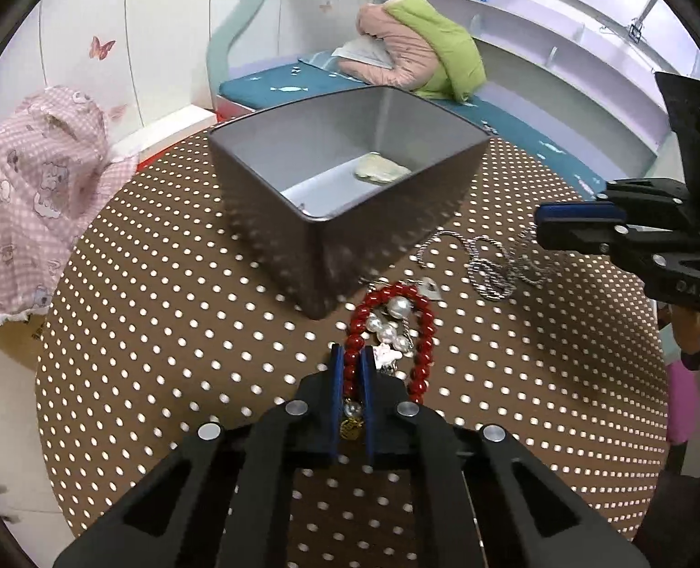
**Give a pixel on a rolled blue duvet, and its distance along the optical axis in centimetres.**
This photo doesn't show any rolled blue duvet.

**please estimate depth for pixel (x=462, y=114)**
103.0cm

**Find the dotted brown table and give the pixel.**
(x=167, y=310)

